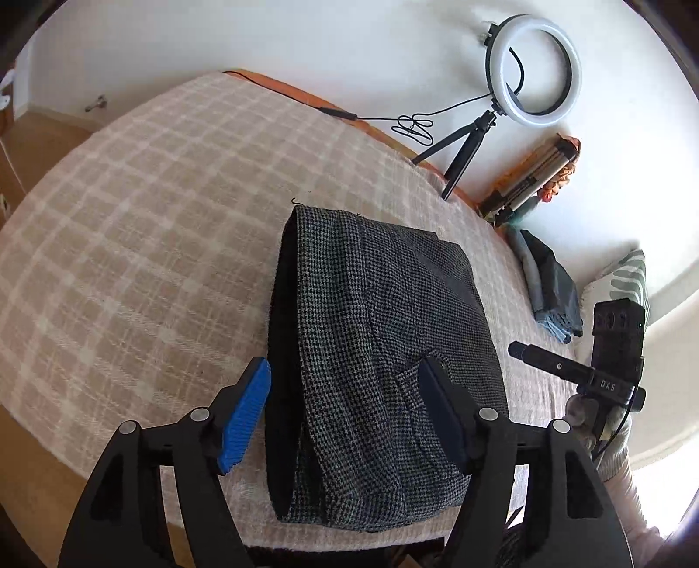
Which one is more distant from the lens: the spot at <246, 250> or the spot at <313, 337>? Reply in plain English. -> The spot at <246, 250> is more distant.
Which one is more distant from the lens: the spot at <503, 207> or the spot at <368, 142>? Reply in plain English. -> The spot at <503, 207> is more distant.
Which one is more distant from the lens: the spot at <460, 216> or the spot at <386, 325>? Reply in plain English. -> The spot at <460, 216> is more distant.
Check: the spot at <152, 396> nearer than 0.06 m to camera? Write 1 for yes and 0 for no. -> 0
how far is the spot at <460, 216> from the spot at <313, 337> in real life
Reply in plain English. -> About 0.440 m.
Give me the direct distance from the spot at <152, 396> to the spot at <368, 142>. Reply in plain English. -> About 0.470 m, straight-line.
